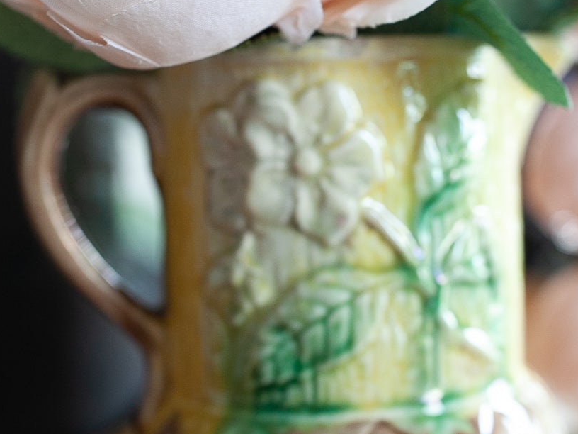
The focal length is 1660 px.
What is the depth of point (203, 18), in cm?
35.5
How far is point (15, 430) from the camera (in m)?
0.549
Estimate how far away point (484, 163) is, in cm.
43.1
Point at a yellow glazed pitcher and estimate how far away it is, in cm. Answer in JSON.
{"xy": [334, 374], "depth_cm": 41.0}
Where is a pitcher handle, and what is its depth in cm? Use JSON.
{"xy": [50, 193], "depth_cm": 45.4}
